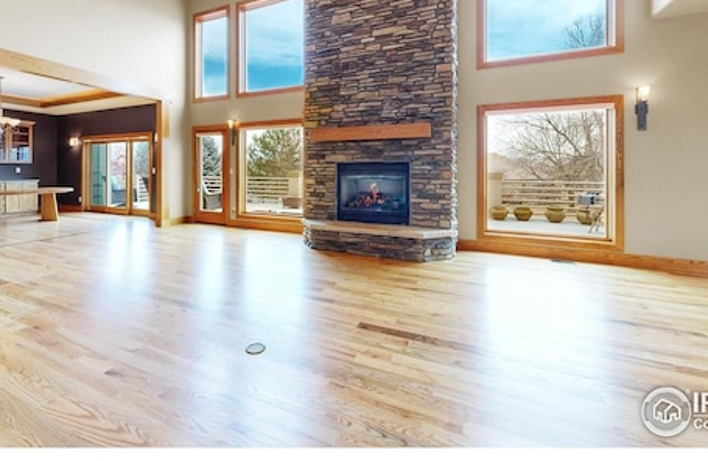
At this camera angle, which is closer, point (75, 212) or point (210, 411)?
point (210, 411)

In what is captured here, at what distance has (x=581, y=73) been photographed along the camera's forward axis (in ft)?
16.1

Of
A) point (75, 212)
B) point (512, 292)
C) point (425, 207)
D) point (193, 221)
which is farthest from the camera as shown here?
point (75, 212)

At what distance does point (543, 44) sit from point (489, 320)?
4090mm

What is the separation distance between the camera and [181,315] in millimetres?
2897

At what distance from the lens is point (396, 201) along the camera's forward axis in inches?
220

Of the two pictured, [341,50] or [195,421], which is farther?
[341,50]

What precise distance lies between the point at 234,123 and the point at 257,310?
209 inches

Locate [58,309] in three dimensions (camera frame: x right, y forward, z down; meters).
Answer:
(-2.34, 2.95, 0.61)

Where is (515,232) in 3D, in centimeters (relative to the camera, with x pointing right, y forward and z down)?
(225, 554, 1)

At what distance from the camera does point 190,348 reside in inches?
93.4

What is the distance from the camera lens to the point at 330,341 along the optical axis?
252 centimetres

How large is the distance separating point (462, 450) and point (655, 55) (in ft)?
16.9

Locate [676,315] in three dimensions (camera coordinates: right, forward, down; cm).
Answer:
(247, 314, 64)

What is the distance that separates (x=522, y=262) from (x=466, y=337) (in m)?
2.67

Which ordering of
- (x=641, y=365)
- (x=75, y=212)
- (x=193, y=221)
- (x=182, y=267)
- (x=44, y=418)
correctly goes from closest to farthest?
(x=44, y=418)
(x=641, y=365)
(x=182, y=267)
(x=193, y=221)
(x=75, y=212)

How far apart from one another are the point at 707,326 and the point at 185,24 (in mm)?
9107

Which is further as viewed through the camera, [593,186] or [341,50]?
[593,186]

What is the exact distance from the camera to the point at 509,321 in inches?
116

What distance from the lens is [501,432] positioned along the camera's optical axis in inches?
66.2

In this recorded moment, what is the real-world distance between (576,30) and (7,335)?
6614mm

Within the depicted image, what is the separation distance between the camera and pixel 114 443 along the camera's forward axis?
1.52 meters

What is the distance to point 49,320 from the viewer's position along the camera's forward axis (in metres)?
2.72
